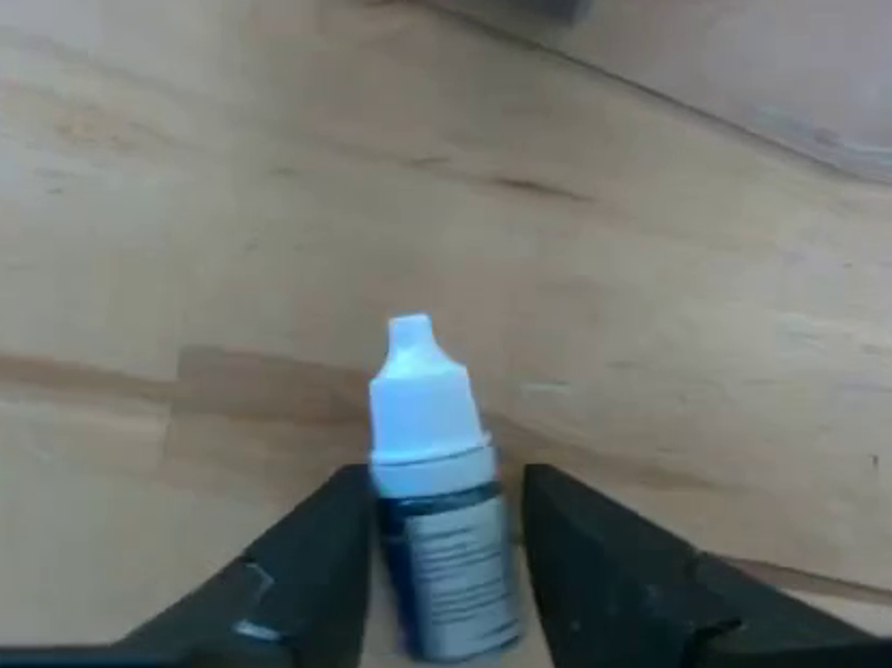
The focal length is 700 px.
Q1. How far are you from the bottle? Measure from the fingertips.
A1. Roughly 0.8 in

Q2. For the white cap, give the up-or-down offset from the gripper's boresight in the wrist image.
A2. 0.8 in up

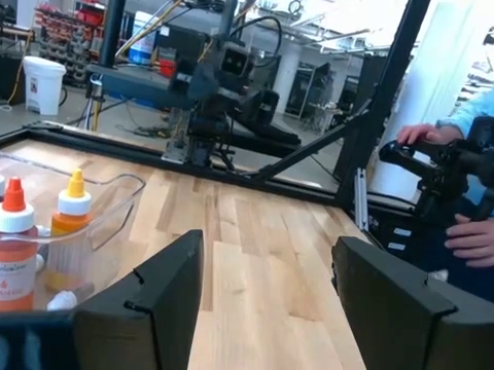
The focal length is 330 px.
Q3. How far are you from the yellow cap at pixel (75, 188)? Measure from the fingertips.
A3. Roughly 9.2 in

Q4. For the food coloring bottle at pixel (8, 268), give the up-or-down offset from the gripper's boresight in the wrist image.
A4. 3.6 in down

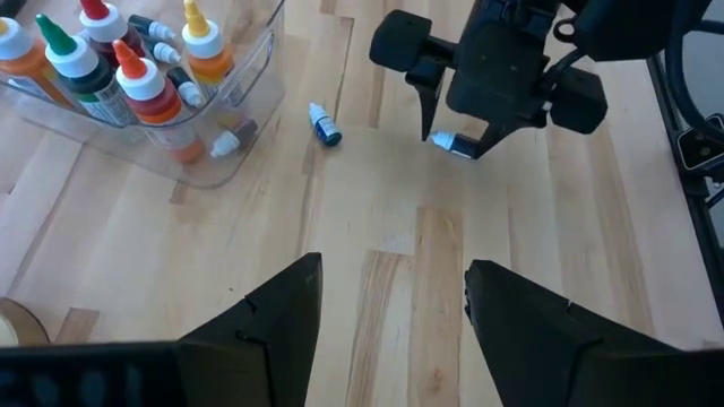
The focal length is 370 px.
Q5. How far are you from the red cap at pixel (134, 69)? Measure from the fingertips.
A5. Roughly 10.1 in

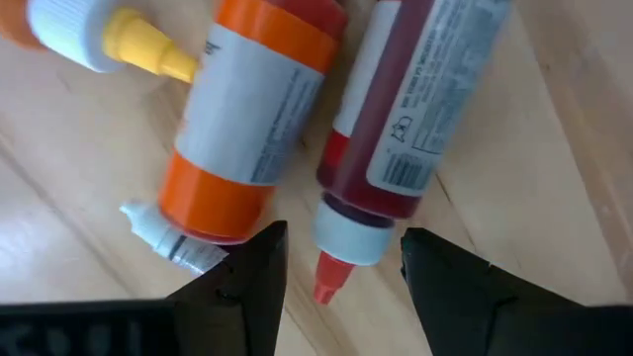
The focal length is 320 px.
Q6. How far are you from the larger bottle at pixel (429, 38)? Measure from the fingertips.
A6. Roughly 2.6 in

